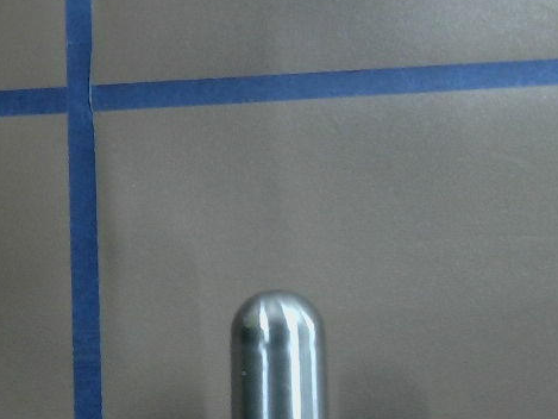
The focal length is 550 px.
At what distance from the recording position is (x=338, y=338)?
19.1 centimetres

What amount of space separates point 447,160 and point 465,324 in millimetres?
58

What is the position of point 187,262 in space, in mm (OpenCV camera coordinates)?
(-32, 19, 192)

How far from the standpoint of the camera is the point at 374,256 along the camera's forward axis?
195 mm

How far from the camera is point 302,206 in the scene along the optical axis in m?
0.197

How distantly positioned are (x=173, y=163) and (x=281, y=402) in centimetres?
9.4

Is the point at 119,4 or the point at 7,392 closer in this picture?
the point at 7,392

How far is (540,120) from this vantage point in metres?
0.206

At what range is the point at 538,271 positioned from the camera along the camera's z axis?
0.648 feet

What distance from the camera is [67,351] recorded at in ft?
0.607

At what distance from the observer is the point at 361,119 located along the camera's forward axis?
20.2 cm

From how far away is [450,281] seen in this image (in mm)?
196

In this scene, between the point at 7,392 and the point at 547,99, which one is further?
the point at 547,99

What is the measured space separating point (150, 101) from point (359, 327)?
109 millimetres

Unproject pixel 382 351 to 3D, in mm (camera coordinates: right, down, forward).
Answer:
(36, 49, 191)

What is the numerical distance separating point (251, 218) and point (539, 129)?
10.7 centimetres

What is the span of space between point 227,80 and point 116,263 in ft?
0.252

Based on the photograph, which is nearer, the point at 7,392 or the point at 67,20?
the point at 7,392

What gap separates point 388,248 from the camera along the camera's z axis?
0.196m

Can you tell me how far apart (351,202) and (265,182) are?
3.1cm

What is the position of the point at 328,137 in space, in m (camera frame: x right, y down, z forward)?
(0.018, -0.026, 0.201)
